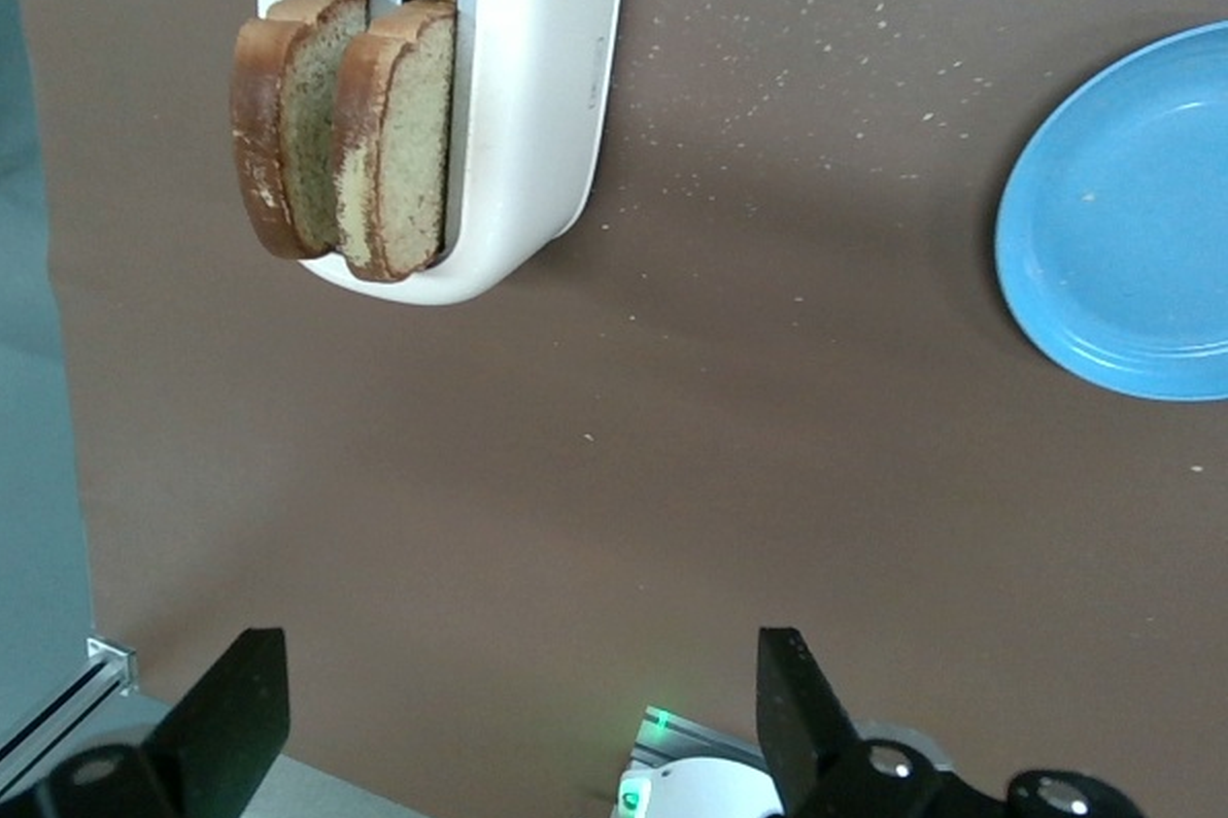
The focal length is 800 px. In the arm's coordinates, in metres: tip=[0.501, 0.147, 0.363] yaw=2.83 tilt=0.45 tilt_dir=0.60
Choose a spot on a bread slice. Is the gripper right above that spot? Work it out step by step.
Bread slice: pixel (287, 50)
Spot straight below the gripper: (731, 193)
Gap right in the image ≈ -0.141 m
Gap up in the image ≈ 0.102 m
Image right, in the arm's axes = (cos(yaw), sin(yaw)) = (cos(2.83), sin(2.83)) = (-0.952, 0.307)
Image up, in the arm's axes = (-sin(yaw), cos(yaw)) = (-0.307, -0.952)
Move = gap right × image right + gap up × image up = -0.141 × (-0.952, 0.307) + 0.102 × (-0.307, -0.952) = (0.103, -0.140) m
Target = tip + move = (0.501, 0.147) + (0.103, -0.140) = (0.604, 0.007) m
Length of the move = √(0.103² + (-0.140)²) = 0.174 m
Lined up (within 0.02 m)? 0.174 ≥ 0.02, so no
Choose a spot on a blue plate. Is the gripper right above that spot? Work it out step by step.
Blue plate: pixel (1111, 240)
Spot straight below the gripper: (731, 193)
Gap right in the image ≈ 0.207 m
Gap up in the image ≈ -0.011 m
Image right, in the arm's axes = (cos(yaw), sin(yaw)) = (cos(2.83), sin(2.83)) = (-0.952, 0.307)
Image up, in the arm's axes = (-sin(yaw), cos(yaw)) = (-0.307, -0.952)
Move = gap right × image right + gap up × image up = 0.207 × (-0.952, 0.307) + (-0.011) × (-0.307, -0.952) = (-0.194, 0.074) m
Target = tip + move = (0.501, 0.147) + (-0.194, 0.074) = (0.307, 0.221) m
Length of the move = √((-0.194)² + 0.074²) = 0.208 m
Lined up (within 0.02 m)? 0.208 ≥ 0.02, so no
